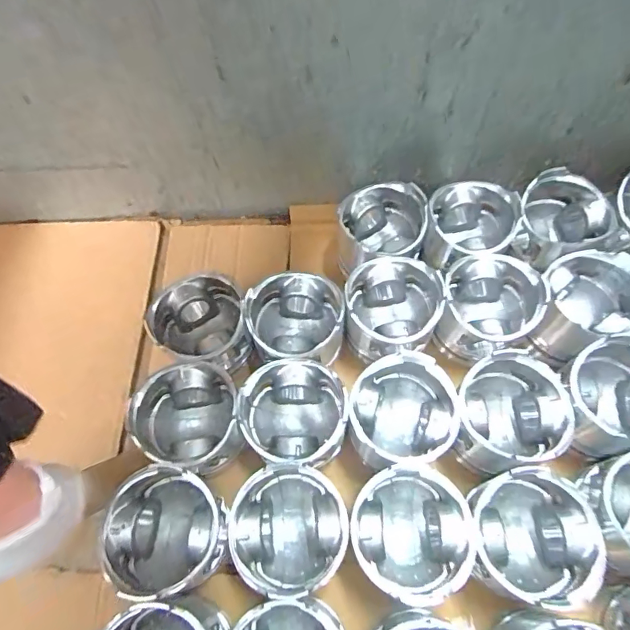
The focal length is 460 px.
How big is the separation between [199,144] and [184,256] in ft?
0.457

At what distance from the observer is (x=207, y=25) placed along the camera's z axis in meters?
0.362

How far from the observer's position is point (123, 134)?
457mm

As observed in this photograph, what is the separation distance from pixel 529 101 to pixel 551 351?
24.0 cm

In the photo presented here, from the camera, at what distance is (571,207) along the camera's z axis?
1.619 feet

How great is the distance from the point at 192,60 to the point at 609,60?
362 mm

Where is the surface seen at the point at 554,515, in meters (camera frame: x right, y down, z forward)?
(0.188, 0.157, 0.359)

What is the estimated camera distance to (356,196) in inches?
19.03

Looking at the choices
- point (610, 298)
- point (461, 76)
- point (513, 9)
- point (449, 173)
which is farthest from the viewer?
point (449, 173)

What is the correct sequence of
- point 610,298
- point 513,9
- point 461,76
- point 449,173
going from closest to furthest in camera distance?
point 513,9
point 461,76
point 610,298
point 449,173

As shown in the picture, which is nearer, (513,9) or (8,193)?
(513,9)

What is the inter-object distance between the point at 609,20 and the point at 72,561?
647 millimetres

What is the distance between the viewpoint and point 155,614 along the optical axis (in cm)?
36.7

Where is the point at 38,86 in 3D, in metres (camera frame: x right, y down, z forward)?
(-0.251, -0.208, 0.414)

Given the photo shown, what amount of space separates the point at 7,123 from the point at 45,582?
1.482ft

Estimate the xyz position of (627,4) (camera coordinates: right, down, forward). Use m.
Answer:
(0.244, -0.243, 0.357)

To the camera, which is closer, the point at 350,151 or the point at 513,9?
the point at 513,9

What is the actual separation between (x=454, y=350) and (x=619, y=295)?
6.54 inches

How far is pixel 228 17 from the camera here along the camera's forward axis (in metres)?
0.357

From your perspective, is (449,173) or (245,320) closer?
(245,320)

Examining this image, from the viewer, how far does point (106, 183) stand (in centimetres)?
53.6

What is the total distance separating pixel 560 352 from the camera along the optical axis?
0.449 meters

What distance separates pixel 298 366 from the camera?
1.344 feet
